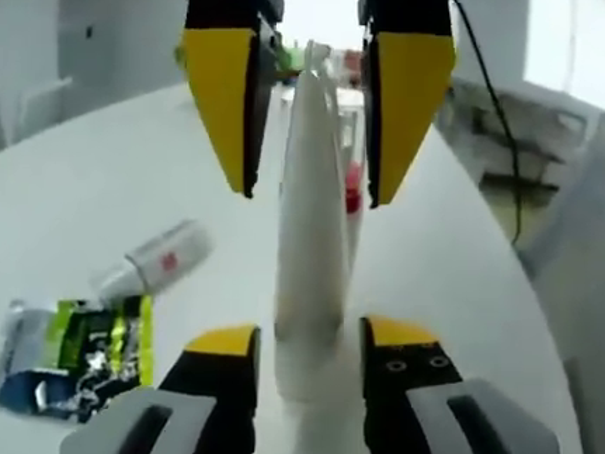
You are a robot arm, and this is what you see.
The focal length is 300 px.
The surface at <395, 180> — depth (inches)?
I'd estimate 3.1 inches.

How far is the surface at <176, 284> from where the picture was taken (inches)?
The depth is 9.6 inches.

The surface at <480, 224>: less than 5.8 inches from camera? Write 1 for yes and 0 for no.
0

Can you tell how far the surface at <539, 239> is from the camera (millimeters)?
It's 255 millimeters away.

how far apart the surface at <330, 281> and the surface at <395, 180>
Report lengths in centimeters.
I get 4.1 centimeters.

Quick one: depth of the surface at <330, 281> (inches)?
Somewhere near 3.9 inches.

